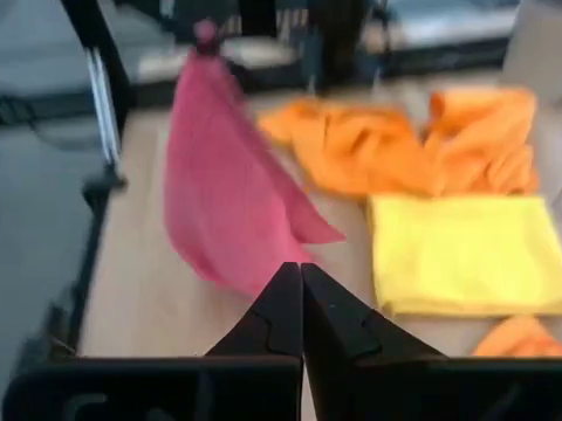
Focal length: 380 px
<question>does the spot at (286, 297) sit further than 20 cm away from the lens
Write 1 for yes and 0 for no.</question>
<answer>0</answer>
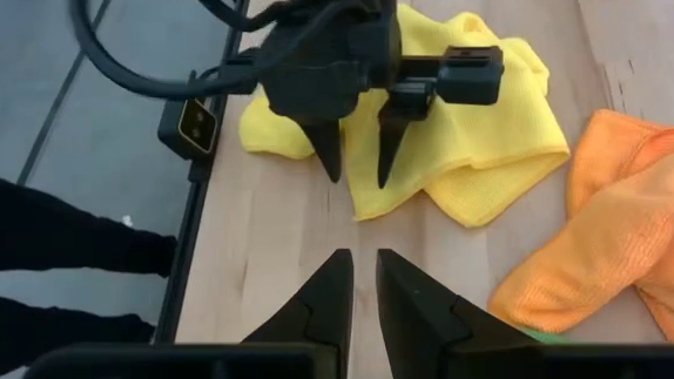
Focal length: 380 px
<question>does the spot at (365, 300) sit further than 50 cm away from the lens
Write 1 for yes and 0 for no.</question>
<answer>0</answer>
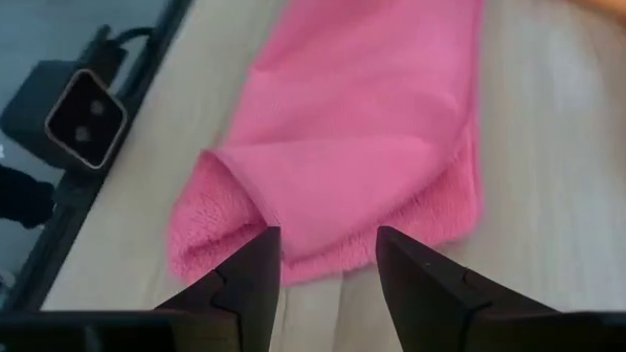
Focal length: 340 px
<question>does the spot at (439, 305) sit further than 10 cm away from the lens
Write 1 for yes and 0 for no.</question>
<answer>0</answer>
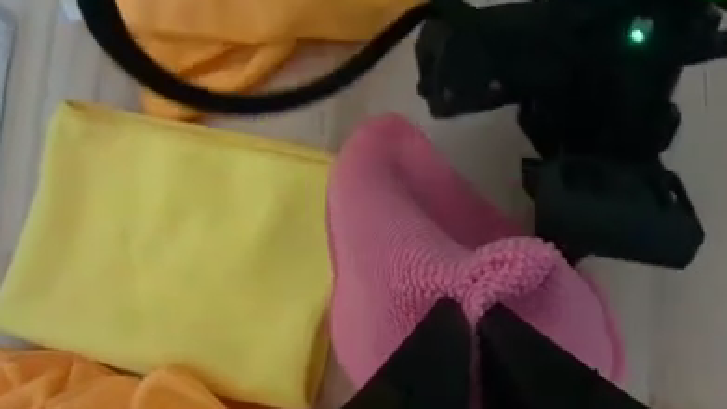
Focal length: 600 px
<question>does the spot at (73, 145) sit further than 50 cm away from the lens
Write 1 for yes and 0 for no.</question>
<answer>0</answer>
